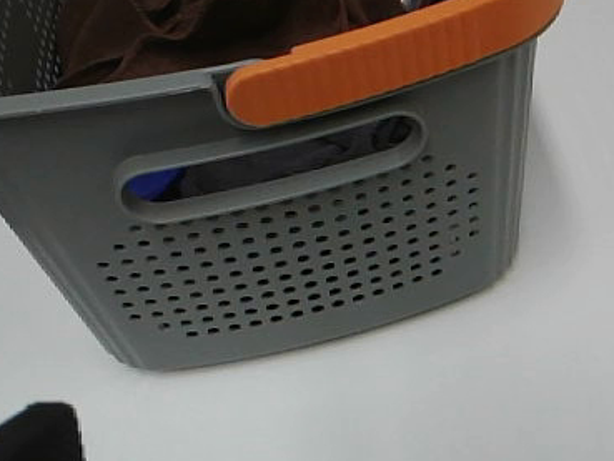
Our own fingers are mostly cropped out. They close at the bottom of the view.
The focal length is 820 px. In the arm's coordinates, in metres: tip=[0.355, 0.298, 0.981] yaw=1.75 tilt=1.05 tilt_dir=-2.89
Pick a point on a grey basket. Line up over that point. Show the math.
Grey basket: pixel (378, 238)
Where the gripper would land: below the picture
Offset right in the picture ≈ -0.025 m
Offset up in the picture ≈ 0.182 m
Picture right, in the arm's axes = (cos(yaw), sin(yaw)) = (cos(1.75), sin(1.75)) = (-0.178, 0.984)
Picture up, in the arm's axes = (-sin(yaw), cos(yaw)) = (-0.984, -0.178)
Move = offset right · picture right + offset up · picture up = -0.025 · (-0.178, 0.984) + 0.182 · (-0.984, -0.178) = (-0.175, -0.057) m
Goal = tip + move = (0.355, 0.298) + (-0.175, -0.057) = (0.180, 0.241) m
Length of the move = √((-0.175)² + (-0.057)²) = 0.184 m
Lined up before moving (within 0.02 m)? 0.184 ≥ 0.02, so no
